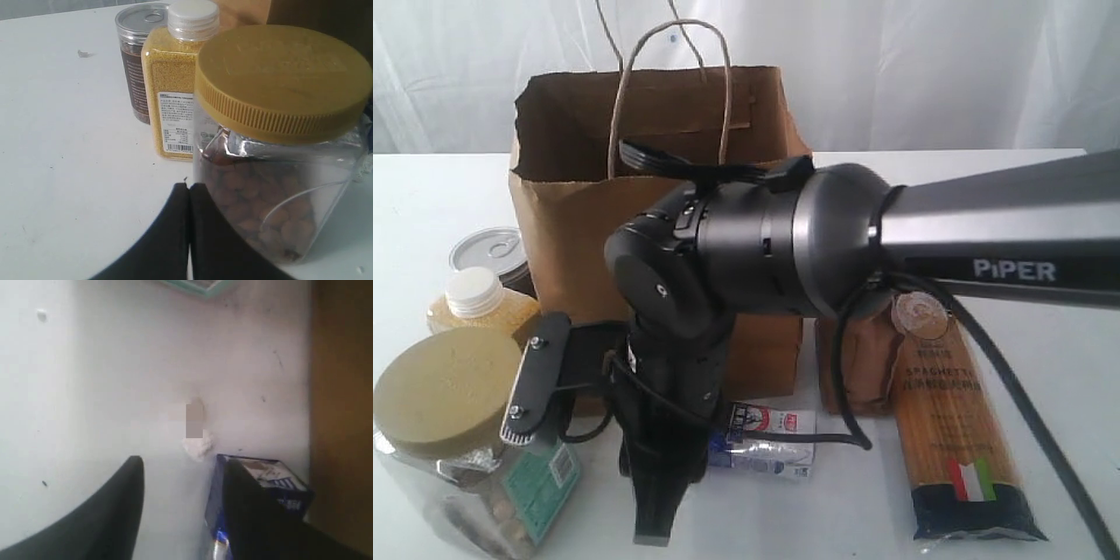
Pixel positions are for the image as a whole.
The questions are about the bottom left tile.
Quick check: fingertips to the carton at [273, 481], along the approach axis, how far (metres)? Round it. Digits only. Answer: 0.03
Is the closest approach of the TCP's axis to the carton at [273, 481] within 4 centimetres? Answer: No.
